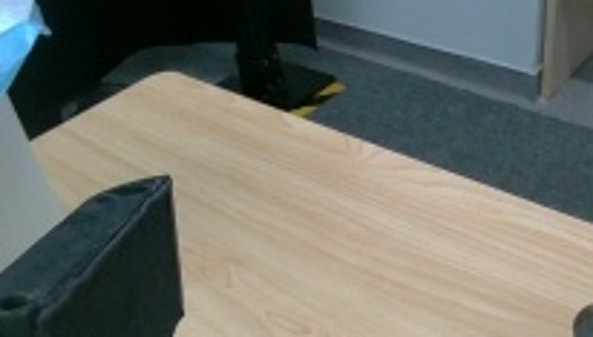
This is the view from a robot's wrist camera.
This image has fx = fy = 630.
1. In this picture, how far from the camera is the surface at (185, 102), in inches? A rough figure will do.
26 in
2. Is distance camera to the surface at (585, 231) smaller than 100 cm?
yes
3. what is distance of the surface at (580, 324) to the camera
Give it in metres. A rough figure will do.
0.37 m
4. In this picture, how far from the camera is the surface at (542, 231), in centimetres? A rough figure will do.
43 cm
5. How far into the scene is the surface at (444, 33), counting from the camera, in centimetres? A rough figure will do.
171 cm
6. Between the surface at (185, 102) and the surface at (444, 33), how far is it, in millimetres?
1213 mm
